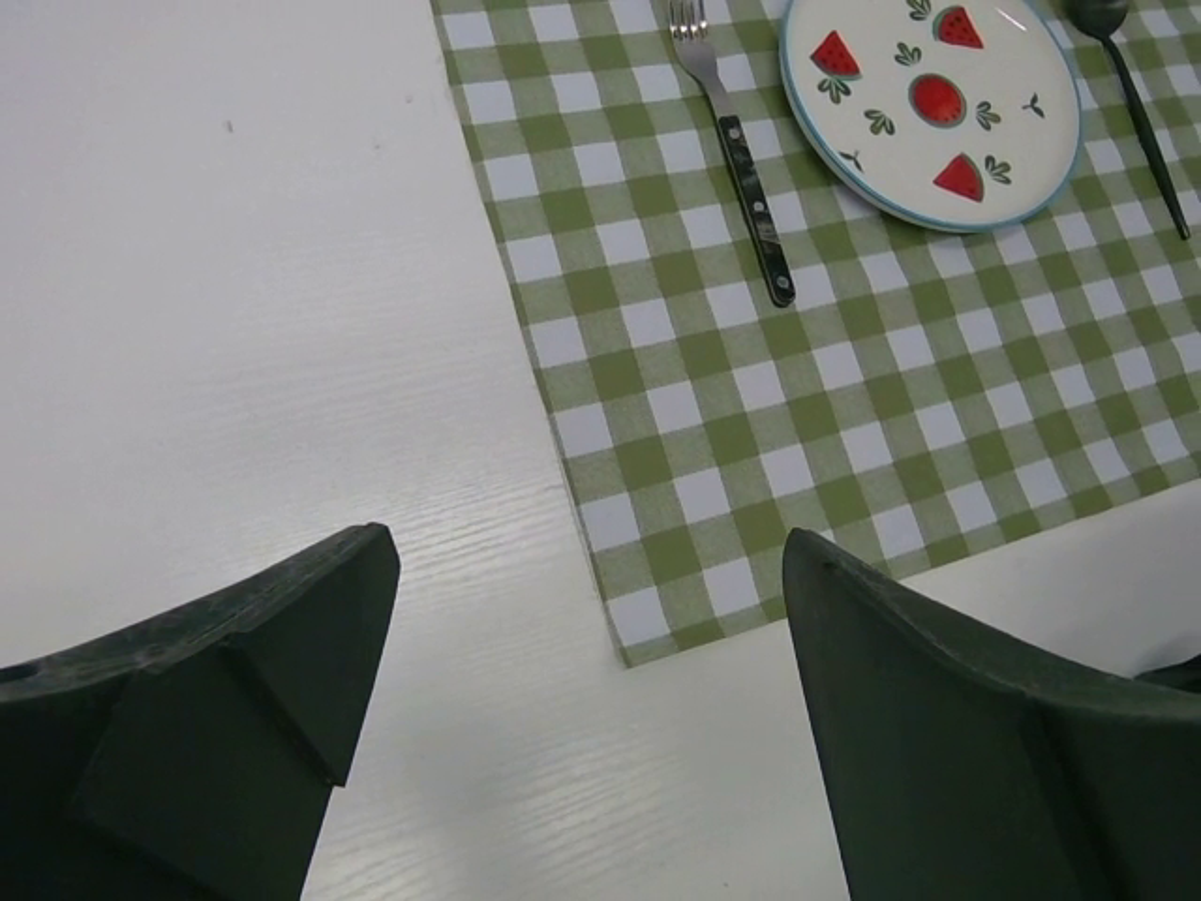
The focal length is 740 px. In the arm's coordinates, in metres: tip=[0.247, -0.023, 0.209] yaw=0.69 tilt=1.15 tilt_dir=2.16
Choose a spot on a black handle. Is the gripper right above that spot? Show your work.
Black handle: at (753, 198)
Spot straight below the gripper: (511, 595)
Gap right in the picture ≈ 0.124 m
Gap up in the picture ≈ 0.221 m
Picture right, in the arm's axes = (cos(yaw), sin(yaw)) = (cos(0.69), sin(0.69)) = (0.771, 0.637)
Picture up, in the arm's axes = (-sin(yaw), cos(yaw)) = (-0.637, 0.771)
Move = gap right · picture right + gap up · picture up = 0.124 · (0.771, 0.637) + 0.221 · (-0.637, 0.771) = (-0.045, 0.249) m
New position = tip + move = (0.247, -0.023) + (-0.045, 0.249) = (0.202, 0.226) m
Length of the move = √((-0.045)² + 0.249²) = 0.253 m
Lined up (within 0.02 m)? 0.253 ≥ 0.02, so no
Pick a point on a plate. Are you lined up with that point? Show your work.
Plate: at (941, 104)
Spot straight below the gripper: (511, 595)
Gap right in the picture ≈ 0.255 m
Gap up in the picture ≈ 0.309 m
Picture right, in the arm's axes = (cos(yaw), sin(yaw)) = (cos(0.69), sin(0.69)) = (0.771, 0.637)
Picture up, in the arm's axes = (-sin(yaw), cos(yaw)) = (-0.637, 0.771)
Move = gap right · picture right + gap up · picture up = 0.255 · (0.771, 0.637) + 0.309 · (-0.637, 0.771) = (0.000, 0.401) m
New position = tip + move = (0.247, -0.023) + (0.000, 0.401) = (0.247, 0.378) m
Length of the move = √(0.000² + 0.401²) = 0.401 m
Lined up (within 0.02 m)? 0.401 ≥ 0.02, so no
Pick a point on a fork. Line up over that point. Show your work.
Fork: at (685, 38)
Spot straight below the gripper: (511, 595)
Gap right in the picture ≈ 0.089 m
Gap up in the picture ≈ 0.330 m
Picture right, in the arm's axes = (cos(yaw), sin(yaw)) = (cos(0.69), sin(0.69)) = (0.771, 0.637)
Picture up, in the arm's axes = (-sin(yaw), cos(yaw)) = (-0.637, 0.771)
Move = gap right · picture right + gap up · picture up = 0.089 · (0.771, 0.637) + 0.330 · (-0.637, 0.771) = (-0.142, 0.311) m
New position = tip + move = (0.247, -0.023) + (-0.142, 0.311) = (0.105, 0.288) m
Length of the move = √((-0.142)² + 0.311²) = 0.342 m
Lined up to begin with (within 0.02 m)? 0.342 ≥ 0.02, so no
